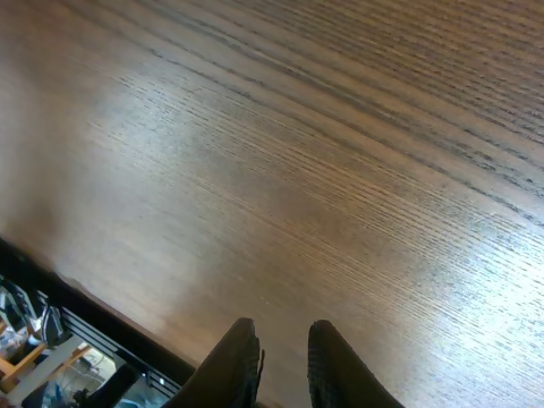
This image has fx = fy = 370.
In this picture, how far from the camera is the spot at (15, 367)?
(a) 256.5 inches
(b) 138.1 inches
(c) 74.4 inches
(c)
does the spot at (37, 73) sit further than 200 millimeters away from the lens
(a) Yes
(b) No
(a)
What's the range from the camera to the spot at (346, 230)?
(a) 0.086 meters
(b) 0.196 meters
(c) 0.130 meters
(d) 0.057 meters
(b)
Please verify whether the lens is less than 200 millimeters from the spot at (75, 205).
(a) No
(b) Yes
(a)
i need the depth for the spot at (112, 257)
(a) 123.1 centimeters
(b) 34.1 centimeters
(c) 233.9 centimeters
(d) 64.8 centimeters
(b)
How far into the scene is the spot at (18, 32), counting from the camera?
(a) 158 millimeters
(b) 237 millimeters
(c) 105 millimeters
(b)
